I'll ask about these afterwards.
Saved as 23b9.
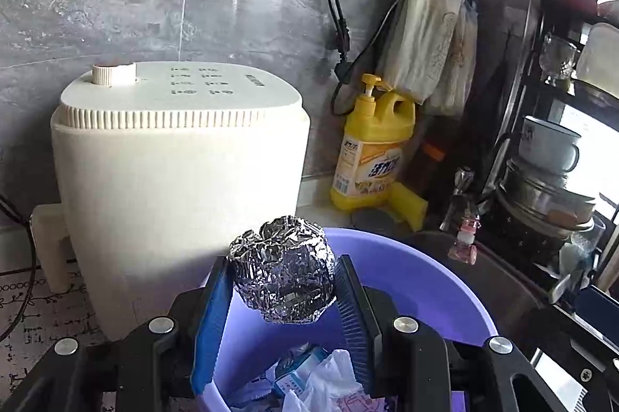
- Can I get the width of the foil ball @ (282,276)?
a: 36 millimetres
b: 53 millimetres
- a
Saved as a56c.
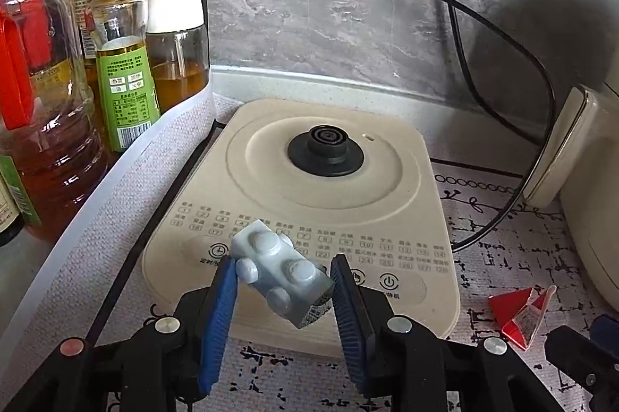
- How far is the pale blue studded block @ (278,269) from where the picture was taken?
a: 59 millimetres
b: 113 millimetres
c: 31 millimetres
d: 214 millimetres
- b
